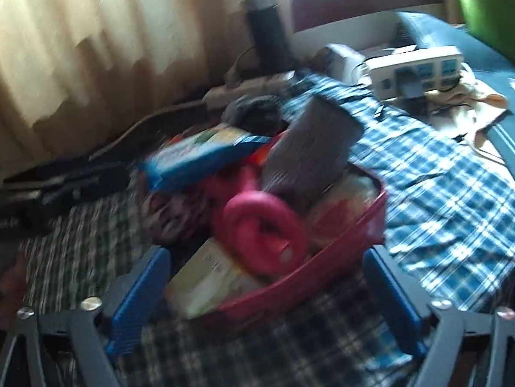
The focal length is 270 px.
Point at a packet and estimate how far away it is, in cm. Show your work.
Position in the image: (202, 151)
Endpoints: (146, 180), (249, 132)
Apparent size = √((249 − 146)² + (180 − 132)²) = 114 px
True size ≈ 8.6 cm
Depth = focal length × true size / apparent size = 270 × 8.6 / 114 = 20.4 cm
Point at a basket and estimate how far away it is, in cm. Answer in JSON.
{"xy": [314, 268], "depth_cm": 15.8}
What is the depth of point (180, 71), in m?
0.561
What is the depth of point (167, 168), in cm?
17.7
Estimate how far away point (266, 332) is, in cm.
17.5
